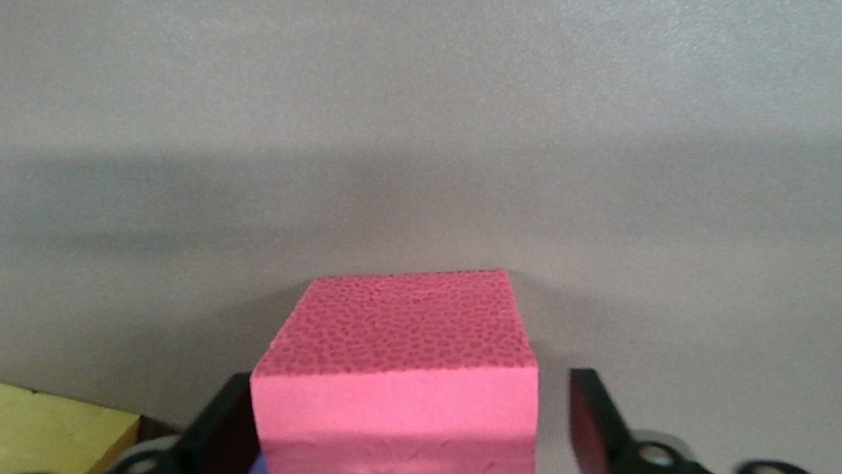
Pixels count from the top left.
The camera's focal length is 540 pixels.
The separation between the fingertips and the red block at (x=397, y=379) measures 0.060 m.
